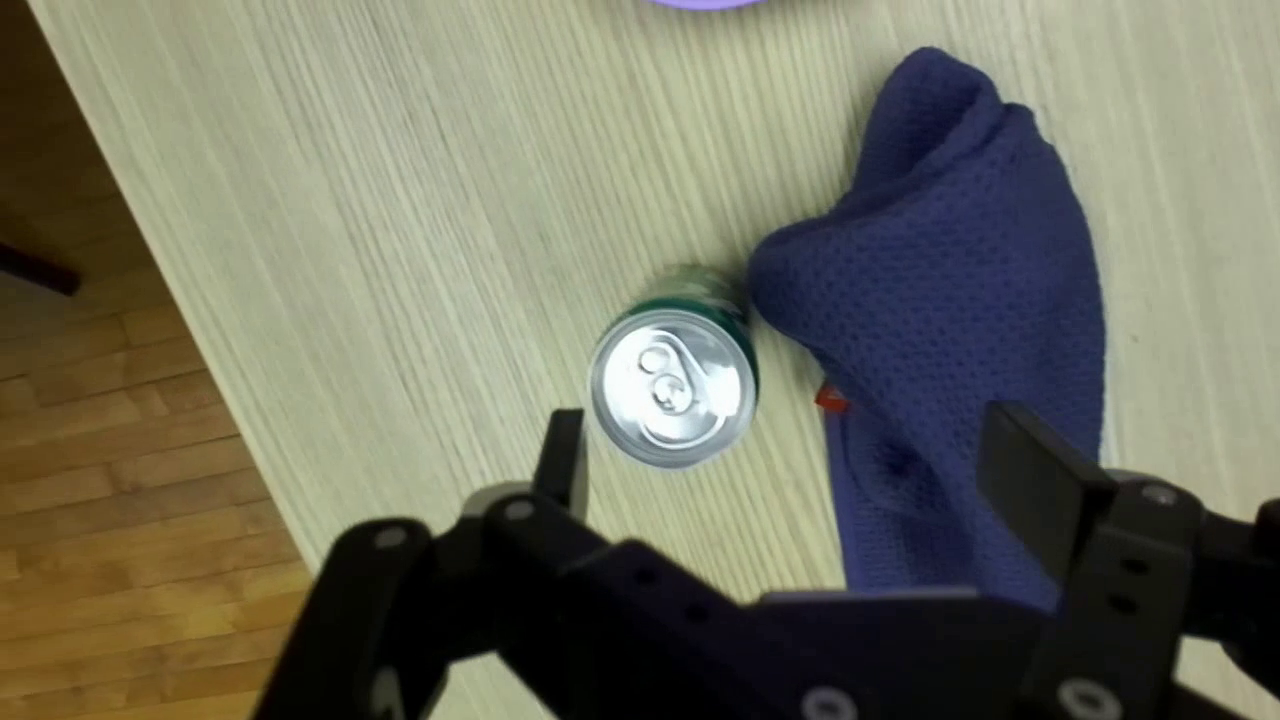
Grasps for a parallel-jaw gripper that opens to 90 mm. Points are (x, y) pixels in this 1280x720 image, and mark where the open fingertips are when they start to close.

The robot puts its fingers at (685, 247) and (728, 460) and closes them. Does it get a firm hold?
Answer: Yes

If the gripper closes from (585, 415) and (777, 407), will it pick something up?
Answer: Yes

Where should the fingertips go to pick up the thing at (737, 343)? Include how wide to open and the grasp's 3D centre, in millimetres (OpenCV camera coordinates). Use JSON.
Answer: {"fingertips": [[572, 339], [781, 391]], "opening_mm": 77, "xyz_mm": [11, 5, 262]}

